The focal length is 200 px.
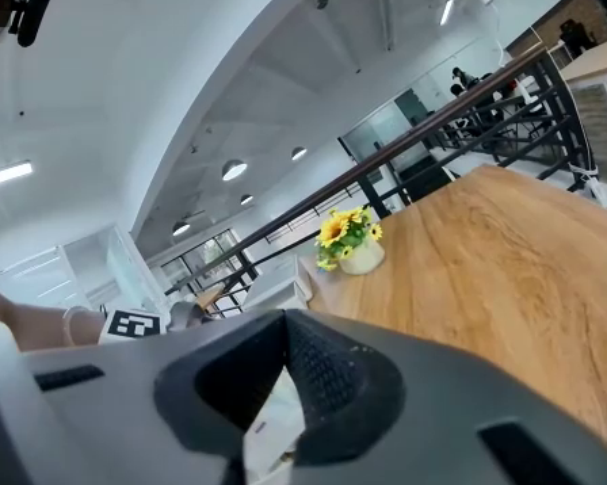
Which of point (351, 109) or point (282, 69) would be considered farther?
point (351, 109)

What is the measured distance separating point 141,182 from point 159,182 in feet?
1.081

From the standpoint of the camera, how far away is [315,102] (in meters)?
5.154

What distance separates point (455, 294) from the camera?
293mm

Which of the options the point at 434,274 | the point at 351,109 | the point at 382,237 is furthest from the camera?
the point at 351,109

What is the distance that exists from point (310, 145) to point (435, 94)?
466.3 centimetres

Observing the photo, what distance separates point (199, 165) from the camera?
457.5cm

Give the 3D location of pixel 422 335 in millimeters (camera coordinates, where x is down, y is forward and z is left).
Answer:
(140, 278, -174)

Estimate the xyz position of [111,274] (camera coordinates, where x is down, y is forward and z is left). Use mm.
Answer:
(682, 2701, 3256)

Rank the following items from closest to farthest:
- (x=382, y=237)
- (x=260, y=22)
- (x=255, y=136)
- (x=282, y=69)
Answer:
(x=382, y=237), (x=260, y=22), (x=282, y=69), (x=255, y=136)

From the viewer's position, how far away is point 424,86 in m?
5.109

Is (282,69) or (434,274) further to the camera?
(282,69)

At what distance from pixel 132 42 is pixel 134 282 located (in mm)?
3453

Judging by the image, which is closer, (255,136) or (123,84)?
(123,84)

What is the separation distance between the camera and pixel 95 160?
218.3 cm

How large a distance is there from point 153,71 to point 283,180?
6574mm

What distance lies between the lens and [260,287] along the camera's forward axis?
0.715m

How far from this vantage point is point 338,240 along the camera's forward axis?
50.8cm

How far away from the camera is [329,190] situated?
52.67 inches

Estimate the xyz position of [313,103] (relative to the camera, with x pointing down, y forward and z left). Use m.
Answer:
(-4.043, 5.164, -0.372)

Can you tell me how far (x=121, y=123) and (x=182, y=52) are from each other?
158.3 cm

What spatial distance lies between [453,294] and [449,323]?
0.189ft

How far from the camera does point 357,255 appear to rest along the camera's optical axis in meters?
0.528
